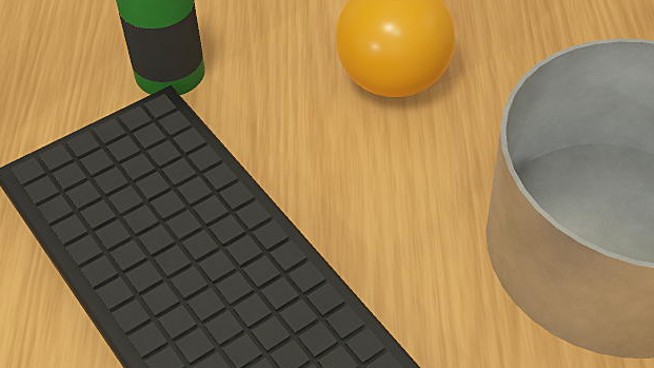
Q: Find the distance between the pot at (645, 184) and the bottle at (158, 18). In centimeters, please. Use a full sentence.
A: The distance separating the pot at (645, 184) and the bottle at (158, 18) is roughly 33.5 centimeters.
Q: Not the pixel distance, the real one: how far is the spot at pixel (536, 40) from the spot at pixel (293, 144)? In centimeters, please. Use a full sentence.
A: The 3D distance between the spot at pixel (536, 40) and the spot at pixel (293, 144) comes to 20.7 centimeters.
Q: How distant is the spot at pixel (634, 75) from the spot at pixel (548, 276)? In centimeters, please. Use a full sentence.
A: A straight line from the spot at pixel (548, 276) to the spot at pixel (634, 75) would be 15.7 centimeters long.
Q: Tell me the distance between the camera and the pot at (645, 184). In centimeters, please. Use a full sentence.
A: Seen from the camera, the pot at (645, 184) lies at a depth of 62.4 centimeters.
